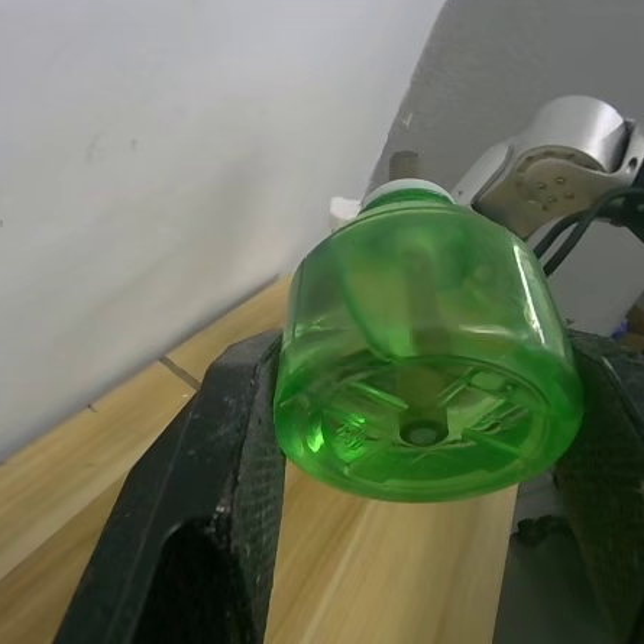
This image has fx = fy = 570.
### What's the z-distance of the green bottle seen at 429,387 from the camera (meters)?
approx. 0.077 meters

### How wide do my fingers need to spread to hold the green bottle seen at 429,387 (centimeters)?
approx. 4.1 centimeters

